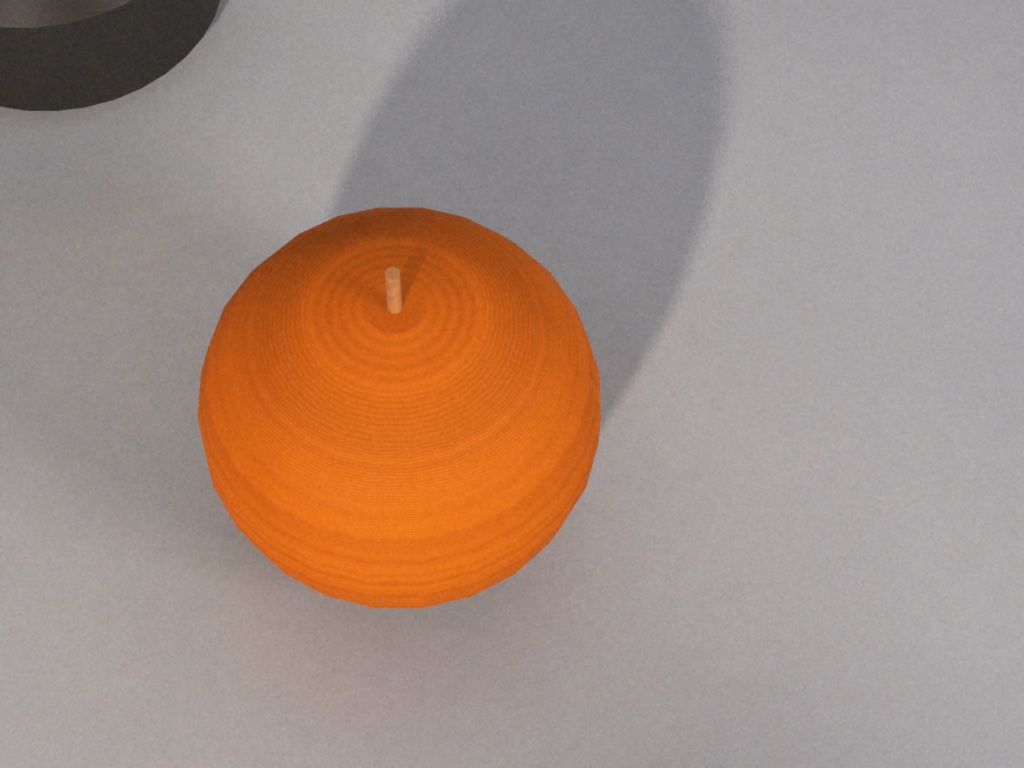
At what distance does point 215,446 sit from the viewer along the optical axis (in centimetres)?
38.8

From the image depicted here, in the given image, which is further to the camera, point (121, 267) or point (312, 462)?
point (121, 267)

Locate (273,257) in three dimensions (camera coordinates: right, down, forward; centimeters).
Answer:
(-4.2, -2.2, 39.5)

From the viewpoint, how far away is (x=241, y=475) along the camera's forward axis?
0.383 meters

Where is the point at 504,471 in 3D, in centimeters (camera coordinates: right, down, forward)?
(-0.1, 1.5, 37.6)

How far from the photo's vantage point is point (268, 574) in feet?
1.392

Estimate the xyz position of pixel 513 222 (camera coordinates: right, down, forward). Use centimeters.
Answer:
(0.0, -3.3, 46.6)

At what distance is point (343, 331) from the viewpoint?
375 millimetres

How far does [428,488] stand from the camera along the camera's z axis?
1.222 ft

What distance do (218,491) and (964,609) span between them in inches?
5.52

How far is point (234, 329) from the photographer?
0.387 m

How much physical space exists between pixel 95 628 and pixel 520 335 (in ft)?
0.335

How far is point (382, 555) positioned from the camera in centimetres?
37.9

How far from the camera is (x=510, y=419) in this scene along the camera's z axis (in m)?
0.376

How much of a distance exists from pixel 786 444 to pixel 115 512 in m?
0.130

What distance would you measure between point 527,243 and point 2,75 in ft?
0.372

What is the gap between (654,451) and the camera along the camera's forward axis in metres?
0.439

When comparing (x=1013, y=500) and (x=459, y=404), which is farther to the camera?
(x=1013, y=500)

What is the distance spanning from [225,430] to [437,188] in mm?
104

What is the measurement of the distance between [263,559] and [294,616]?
0.53 inches
